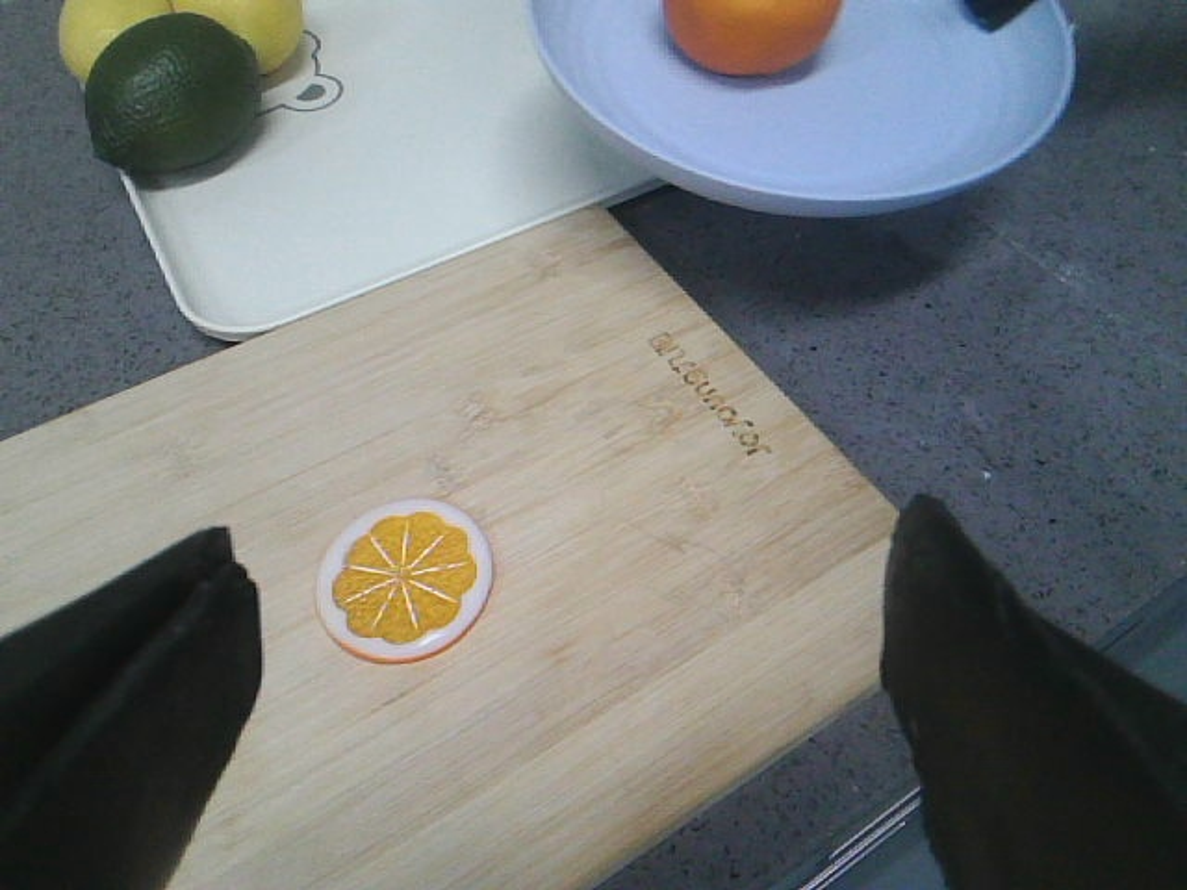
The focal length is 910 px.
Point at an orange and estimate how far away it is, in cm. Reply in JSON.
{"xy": [727, 36], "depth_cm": 37.6}
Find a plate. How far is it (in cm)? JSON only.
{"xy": [913, 102], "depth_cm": 38.5}
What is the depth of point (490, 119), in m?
0.49
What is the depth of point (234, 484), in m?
0.33
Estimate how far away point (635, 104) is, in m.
0.39
